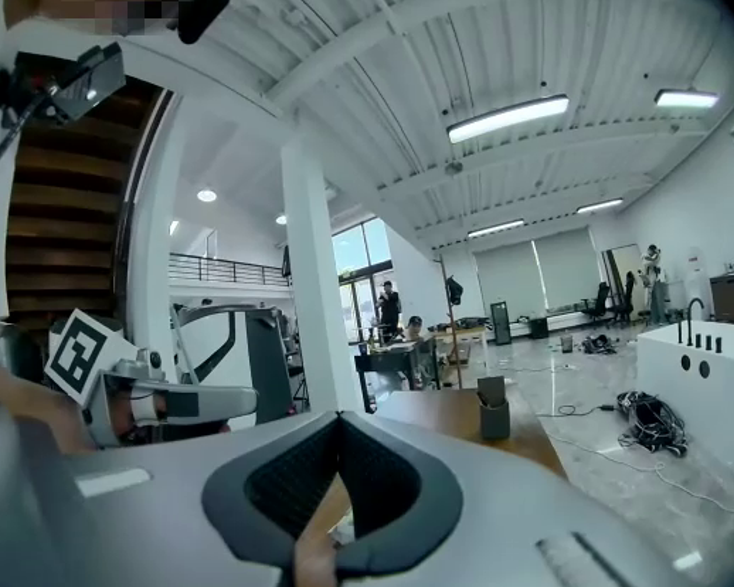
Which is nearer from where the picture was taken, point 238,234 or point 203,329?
point 203,329

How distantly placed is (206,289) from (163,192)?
608.4 centimetres

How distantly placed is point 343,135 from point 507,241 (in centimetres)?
447.2

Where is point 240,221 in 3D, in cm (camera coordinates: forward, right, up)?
(682.1, -455.9, 269.9)

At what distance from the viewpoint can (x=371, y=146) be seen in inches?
81.29

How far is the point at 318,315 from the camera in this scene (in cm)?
122.8

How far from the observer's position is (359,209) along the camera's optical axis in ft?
22.67

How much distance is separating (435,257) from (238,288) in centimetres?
617.2

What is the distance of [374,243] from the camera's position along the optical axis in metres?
6.82

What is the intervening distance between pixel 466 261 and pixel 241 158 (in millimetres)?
5957

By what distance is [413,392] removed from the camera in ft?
3.27

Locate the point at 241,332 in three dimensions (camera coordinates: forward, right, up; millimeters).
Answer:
(1170, -774, -238)

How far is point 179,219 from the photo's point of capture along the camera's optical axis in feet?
15.84

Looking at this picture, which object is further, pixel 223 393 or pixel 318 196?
pixel 318 196

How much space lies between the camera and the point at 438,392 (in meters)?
0.95

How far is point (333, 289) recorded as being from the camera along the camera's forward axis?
133.6 centimetres

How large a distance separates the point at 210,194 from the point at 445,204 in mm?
5917

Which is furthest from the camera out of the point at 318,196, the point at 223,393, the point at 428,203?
the point at 428,203

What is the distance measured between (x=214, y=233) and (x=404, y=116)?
713.5cm

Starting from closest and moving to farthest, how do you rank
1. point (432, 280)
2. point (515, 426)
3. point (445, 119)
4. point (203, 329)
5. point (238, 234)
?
point (515, 426)
point (203, 329)
point (445, 119)
point (432, 280)
point (238, 234)

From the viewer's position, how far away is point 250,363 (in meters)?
1.16

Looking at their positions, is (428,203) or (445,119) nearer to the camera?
(445,119)

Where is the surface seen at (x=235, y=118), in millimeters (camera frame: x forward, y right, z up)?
(1101, -870, 1257)
